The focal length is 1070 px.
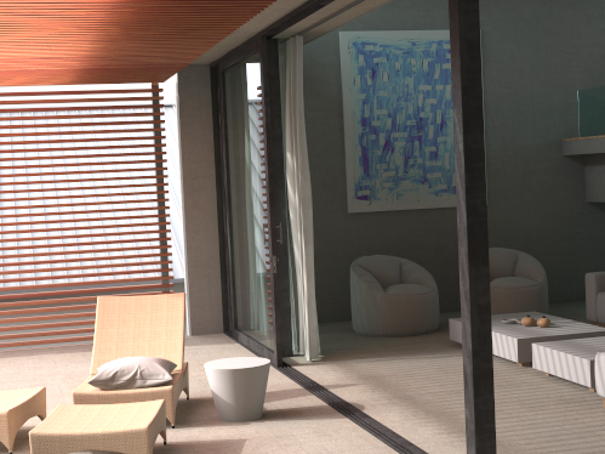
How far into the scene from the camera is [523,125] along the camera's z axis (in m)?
12.7

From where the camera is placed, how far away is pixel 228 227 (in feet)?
37.0

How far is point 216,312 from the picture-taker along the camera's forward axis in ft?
38.9

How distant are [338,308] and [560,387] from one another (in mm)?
4464

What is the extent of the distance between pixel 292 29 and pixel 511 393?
3.65 metres

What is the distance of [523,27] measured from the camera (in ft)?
41.7

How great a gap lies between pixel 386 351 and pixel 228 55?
3.33m

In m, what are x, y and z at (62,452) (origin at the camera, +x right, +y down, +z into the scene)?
(-1.39, 1.30, 6.20)

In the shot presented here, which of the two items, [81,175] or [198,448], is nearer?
[198,448]

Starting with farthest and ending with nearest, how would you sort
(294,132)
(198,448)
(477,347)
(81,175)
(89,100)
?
(81,175), (89,100), (294,132), (198,448), (477,347)

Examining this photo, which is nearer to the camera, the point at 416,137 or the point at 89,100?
the point at 89,100

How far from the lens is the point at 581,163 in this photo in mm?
12962

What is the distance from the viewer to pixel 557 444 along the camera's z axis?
642 cm

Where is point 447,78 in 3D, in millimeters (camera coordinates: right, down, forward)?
(1688, -1723, 12449)

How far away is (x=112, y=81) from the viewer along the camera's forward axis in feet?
36.8

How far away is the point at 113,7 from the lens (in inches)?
259

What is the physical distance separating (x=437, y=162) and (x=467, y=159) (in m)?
6.83

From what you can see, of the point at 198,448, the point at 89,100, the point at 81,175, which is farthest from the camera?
the point at 81,175

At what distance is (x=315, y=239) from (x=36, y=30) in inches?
212

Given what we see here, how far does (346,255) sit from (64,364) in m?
3.54

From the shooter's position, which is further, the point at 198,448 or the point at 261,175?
the point at 261,175

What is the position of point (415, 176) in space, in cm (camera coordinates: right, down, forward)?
(130, -58, 1239)

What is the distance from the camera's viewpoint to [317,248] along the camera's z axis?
12.1 meters
